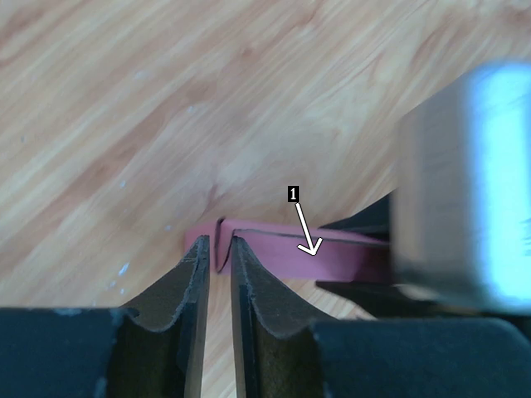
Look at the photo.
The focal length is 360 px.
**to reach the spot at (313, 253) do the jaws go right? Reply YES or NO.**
YES

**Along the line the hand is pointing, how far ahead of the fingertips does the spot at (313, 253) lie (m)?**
0.008

